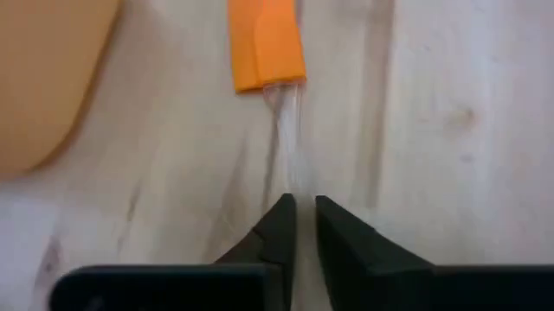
**Question:** Distance between end-effector fingertips and the orange-handled utensil at (266, 47) (cm)? Answer in a sentence.
**Answer:** From the end effector fingertips to the orange-handled utensil at (266, 47) it is 6.7 centimeters.

**Question:** Distance between end-effector fingertips and the orange tray at (43, 86) (cm)? Answer in a sentence.
**Answer:** From the end effector fingertips to the orange tray at (43, 86) it is 10.4 centimeters.

